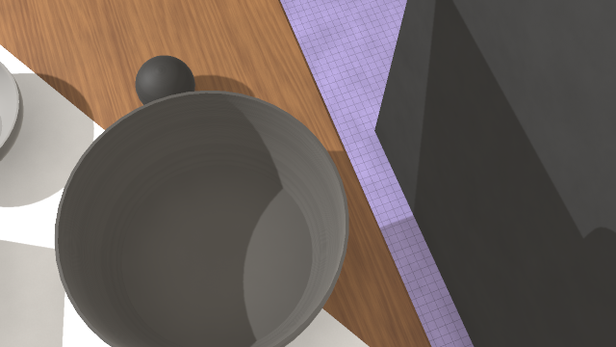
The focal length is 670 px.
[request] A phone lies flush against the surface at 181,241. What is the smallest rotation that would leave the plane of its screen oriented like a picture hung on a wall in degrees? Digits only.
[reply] 90
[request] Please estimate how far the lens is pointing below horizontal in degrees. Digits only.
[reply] 68
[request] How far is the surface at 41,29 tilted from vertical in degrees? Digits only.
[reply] 90
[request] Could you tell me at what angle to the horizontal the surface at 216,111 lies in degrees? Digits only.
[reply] 84
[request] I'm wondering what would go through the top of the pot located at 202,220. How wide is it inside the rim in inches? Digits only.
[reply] 6.1
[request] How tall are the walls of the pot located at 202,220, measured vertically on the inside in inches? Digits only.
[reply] 2.8
